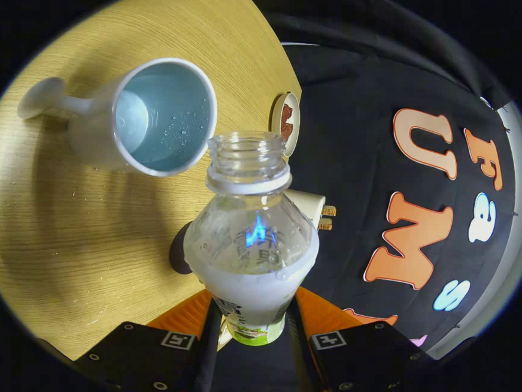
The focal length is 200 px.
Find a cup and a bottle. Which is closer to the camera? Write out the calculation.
Cup: at (149, 117), depth ~ 14.3 cm
Bottle: at (251, 245), depth ~ 7.5 cm
Comparison: 7.5 < 14.3
Closer to the camera: bottle
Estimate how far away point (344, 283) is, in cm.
59.8
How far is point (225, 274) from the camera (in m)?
0.07
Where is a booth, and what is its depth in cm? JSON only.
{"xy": [346, 132], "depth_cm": 63.6}
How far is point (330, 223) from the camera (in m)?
0.47
